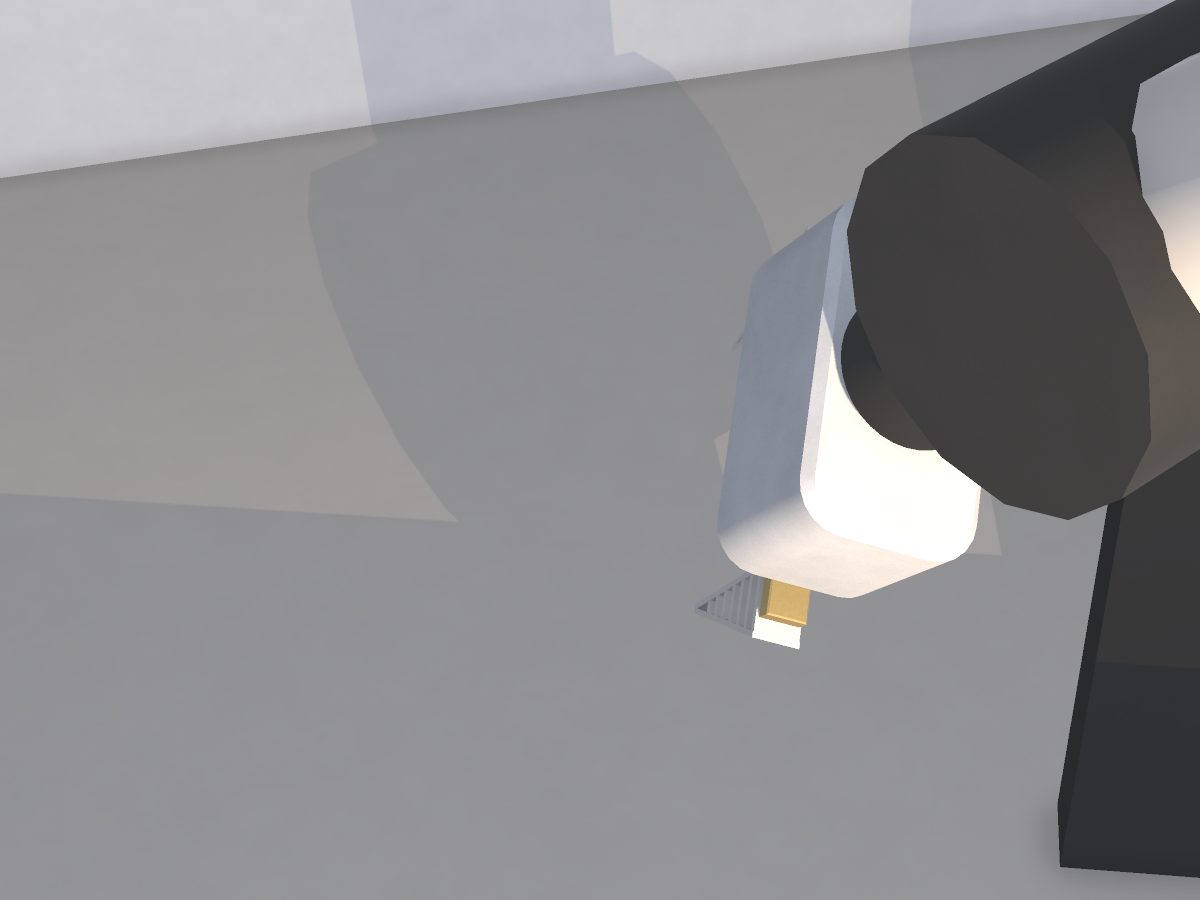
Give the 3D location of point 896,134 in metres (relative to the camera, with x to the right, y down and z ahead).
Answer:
(0.414, -0.440, 3.137)

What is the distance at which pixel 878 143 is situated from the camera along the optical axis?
3122mm

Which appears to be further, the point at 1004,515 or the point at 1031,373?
the point at 1004,515

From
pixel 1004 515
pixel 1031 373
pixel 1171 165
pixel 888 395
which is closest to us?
pixel 1171 165

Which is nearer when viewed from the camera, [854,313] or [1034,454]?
[1034,454]

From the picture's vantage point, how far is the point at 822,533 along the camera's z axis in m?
0.638

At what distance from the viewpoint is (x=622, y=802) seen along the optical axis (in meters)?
2.275

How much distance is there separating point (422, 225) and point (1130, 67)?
2.527 metres

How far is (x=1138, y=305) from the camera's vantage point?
485mm

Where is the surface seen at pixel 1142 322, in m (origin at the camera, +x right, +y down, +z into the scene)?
(0.117, -0.028, 0.486)

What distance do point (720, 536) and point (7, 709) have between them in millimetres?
1853

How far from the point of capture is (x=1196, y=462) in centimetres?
182.6

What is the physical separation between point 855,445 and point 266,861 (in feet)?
5.556

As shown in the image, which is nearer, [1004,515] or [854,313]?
[854,313]

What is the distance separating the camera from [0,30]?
9.764 feet

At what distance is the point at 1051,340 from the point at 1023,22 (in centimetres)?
291.7

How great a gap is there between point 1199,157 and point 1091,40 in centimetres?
293.6

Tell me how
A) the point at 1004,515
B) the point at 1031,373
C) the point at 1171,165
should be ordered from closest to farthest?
the point at 1171,165 → the point at 1031,373 → the point at 1004,515

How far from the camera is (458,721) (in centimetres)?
236.2

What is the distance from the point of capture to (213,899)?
2201 millimetres

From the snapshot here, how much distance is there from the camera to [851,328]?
25.27 inches

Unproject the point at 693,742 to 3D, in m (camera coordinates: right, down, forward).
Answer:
(0.097, 0.303, 2.331)

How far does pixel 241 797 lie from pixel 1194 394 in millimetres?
1897
